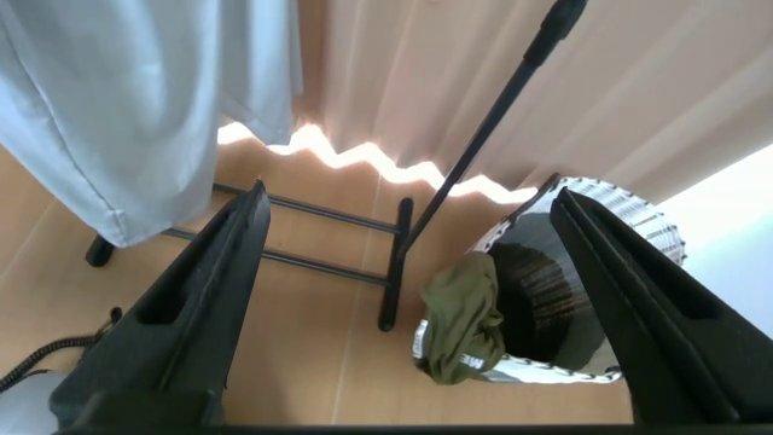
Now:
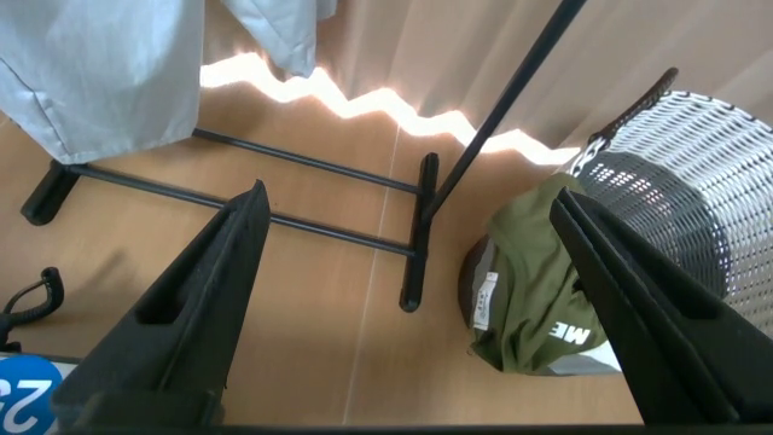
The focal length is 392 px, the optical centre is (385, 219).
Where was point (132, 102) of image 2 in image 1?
[177, 192]
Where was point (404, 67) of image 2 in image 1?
[384, 124]
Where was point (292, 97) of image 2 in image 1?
[292, 150]
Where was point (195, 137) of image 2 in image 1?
[214, 191]
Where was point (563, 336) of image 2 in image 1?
[468, 363]
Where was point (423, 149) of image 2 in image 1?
[400, 194]
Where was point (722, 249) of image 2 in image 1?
hidden
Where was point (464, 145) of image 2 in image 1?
[435, 190]
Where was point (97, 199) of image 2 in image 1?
[139, 245]
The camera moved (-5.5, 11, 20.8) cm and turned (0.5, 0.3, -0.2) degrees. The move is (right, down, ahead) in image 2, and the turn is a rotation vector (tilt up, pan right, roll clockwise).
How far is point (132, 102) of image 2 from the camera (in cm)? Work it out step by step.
In image 1: (177, 192)
Lens distortion: small
With the camera's turn undone = (177, 192) rotated by (-0.5, -0.3, 0.2) degrees = (175, 195)
Shift in y = 195 - 102 = 93 px
Pixels from centre = 195 - 219 = -24 px
Depth = (focal length * move down - pixels from centre * move ahead) / shift = (392 * 11 - (-24) * 20.8) / 93 = (4312 - (-499.2)) / 93 = 4811.2 / 93 = 51.7 cm
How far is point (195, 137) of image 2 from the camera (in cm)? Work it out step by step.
In image 1: (214, 191)
Lens distortion: small
With the camera's turn undone = (214, 191) rotated by (-0.5, -0.3, 0.2) degrees = (212, 194)
Shift in y = 194 - 137 = 57 px
Pixels from centre = 194 - 219 = -25 px
Depth = (focal length * move down - pixels from centre * move ahead) / shift = (392 * 11 - (-25) * 20.8) / 57 = (4312 - (-520)) / 57 = 4832 / 57 = 84.8 cm
